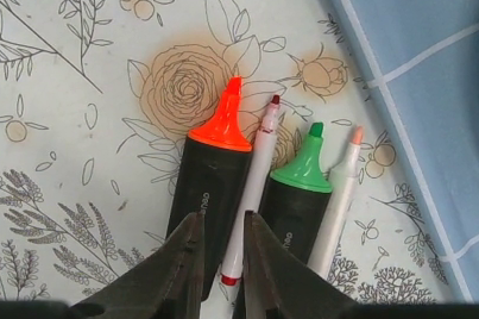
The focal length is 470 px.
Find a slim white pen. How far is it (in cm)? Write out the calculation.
Location: (265, 143)
Opposite edges: (228, 285), (277, 95)
Apparent span = sqrt((277 - 228)^2 + (285 - 95)^2) = 196 px
Real span: about 8.6 cm
Distance = focal length * real span / apparent span = 470 * 8.6 / 196 = 20.6 cm
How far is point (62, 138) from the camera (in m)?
0.20
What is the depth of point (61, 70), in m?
0.19
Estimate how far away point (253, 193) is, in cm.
19.6
